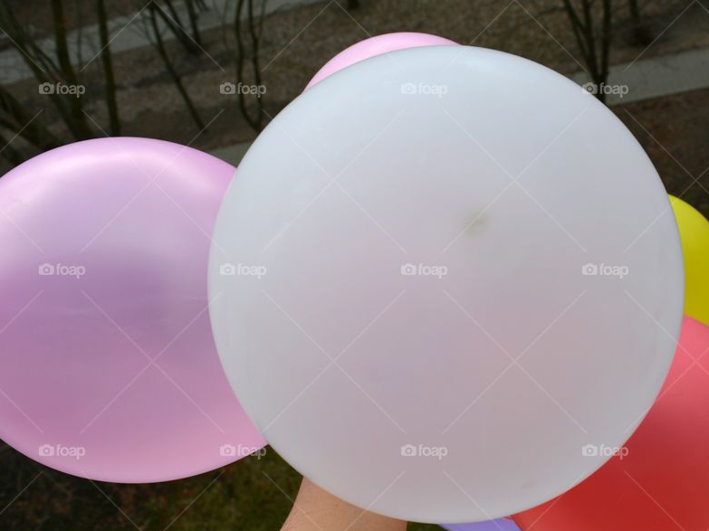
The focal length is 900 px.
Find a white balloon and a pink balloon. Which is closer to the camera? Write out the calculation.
White balloon: at (445, 285), depth ≈ 43.3 cm
Pink balloon: at (375, 51), depth ≈ 62.3 cm
Comparison: 43.3 < 62.3
Closer: white balloon
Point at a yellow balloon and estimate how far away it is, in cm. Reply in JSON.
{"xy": [702, 264], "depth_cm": 67.7}
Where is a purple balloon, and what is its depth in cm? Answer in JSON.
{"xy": [486, 529], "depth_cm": 74.1}
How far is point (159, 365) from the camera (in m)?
0.530
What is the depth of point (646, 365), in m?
0.457
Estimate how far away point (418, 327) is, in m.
0.435
